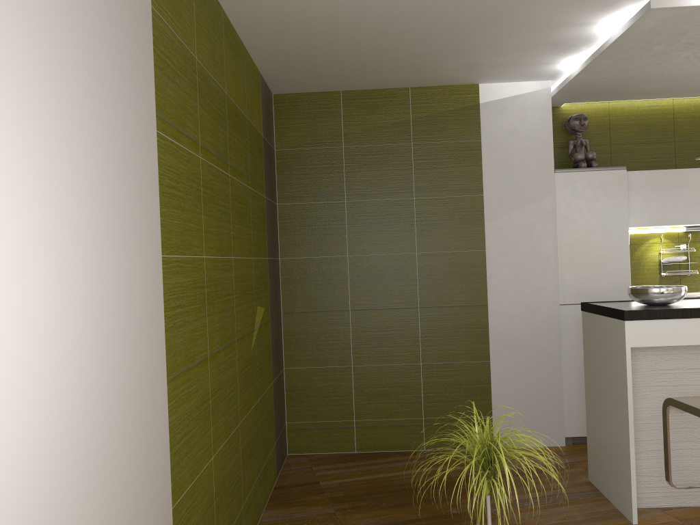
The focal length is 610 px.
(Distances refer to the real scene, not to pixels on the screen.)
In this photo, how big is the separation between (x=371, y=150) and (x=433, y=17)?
143 centimetres

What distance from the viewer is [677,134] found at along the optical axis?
196 inches

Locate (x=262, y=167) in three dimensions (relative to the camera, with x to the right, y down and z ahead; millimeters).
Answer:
(-582, -627, 4015)

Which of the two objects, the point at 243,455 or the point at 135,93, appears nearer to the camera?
the point at 135,93

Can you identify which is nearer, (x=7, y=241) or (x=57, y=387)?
(x=7, y=241)

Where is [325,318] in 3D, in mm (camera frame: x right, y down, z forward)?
(-190, 429, 4609)

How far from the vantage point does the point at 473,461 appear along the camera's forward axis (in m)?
2.05

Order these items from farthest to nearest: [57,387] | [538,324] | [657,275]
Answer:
[657,275], [538,324], [57,387]

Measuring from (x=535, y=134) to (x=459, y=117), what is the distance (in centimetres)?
58

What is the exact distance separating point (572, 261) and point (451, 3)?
89.4 inches

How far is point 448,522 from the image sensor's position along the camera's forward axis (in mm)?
3326

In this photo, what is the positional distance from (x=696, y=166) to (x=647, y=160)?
1.30 feet

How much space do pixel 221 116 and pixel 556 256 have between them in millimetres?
2799

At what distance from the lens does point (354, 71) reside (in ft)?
13.6

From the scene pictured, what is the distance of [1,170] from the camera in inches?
45.0

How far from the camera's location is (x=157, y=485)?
1.88m

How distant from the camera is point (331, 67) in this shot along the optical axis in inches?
159

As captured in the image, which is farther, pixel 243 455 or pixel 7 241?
pixel 243 455

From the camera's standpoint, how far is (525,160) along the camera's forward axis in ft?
15.0

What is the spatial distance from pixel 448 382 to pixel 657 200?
2.13 metres

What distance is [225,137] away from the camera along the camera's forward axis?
2987 mm

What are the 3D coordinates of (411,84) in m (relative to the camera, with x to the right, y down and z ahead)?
(0.46, -1.32, 4.51)

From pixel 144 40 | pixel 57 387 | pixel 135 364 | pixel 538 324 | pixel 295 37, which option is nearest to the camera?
pixel 57 387
